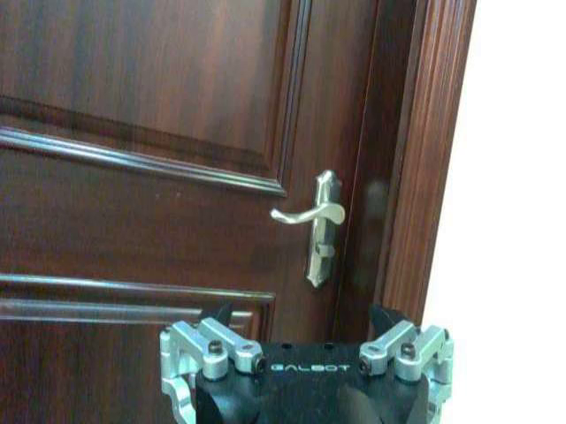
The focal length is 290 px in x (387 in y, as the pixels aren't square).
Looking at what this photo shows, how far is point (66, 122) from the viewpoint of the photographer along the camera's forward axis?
358 mm

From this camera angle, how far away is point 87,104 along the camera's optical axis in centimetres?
36.2

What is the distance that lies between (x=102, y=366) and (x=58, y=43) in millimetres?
321

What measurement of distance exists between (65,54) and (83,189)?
0.124 metres

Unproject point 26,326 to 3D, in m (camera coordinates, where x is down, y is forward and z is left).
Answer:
(0.110, 0.370, 0.340)

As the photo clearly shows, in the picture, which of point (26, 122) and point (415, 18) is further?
point (415, 18)

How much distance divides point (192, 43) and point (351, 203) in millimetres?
301

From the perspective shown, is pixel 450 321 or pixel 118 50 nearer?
pixel 118 50

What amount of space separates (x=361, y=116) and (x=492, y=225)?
25.0cm

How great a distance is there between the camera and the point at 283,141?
1.470ft

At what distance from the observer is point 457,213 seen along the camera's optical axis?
444mm

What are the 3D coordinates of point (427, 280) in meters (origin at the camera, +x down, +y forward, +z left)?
(0.072, 0.413, -0.197)

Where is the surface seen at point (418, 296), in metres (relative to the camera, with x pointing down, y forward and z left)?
(0.090, 0.415, -0.186)

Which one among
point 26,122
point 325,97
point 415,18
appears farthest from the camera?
point 325,97

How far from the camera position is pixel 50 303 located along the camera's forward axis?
375mm

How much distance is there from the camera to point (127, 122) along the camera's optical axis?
37.9cm

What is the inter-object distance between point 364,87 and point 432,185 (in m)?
0.165

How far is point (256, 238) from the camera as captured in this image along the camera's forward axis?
45.1 cm

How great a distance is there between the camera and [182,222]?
0.414 m

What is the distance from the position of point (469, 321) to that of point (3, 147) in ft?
2.225

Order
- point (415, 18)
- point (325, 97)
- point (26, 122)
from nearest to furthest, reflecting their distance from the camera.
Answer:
point (26, 122) < point (415, 18) < point (325, 97)

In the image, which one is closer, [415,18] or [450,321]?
[415,18]

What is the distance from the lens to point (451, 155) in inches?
16.86
